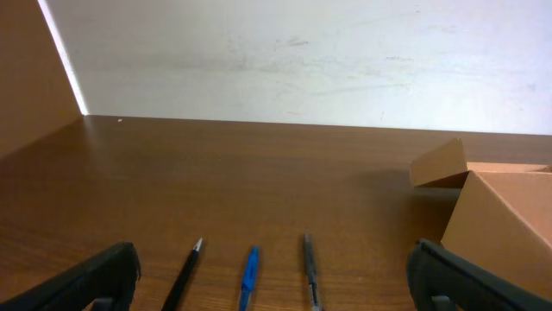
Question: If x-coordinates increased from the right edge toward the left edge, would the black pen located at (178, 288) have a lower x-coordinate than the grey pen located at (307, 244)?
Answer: No

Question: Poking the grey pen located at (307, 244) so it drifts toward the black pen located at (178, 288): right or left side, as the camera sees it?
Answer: Right

